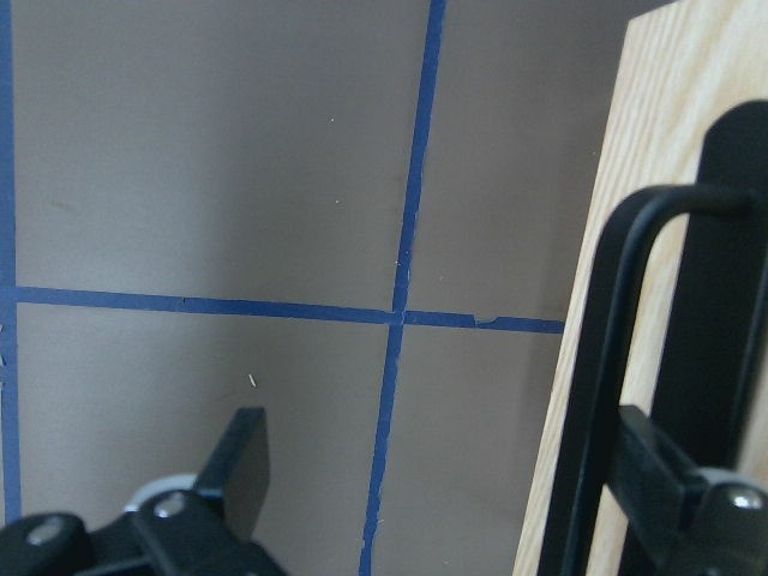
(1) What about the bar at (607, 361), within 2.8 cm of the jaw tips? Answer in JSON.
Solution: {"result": false}
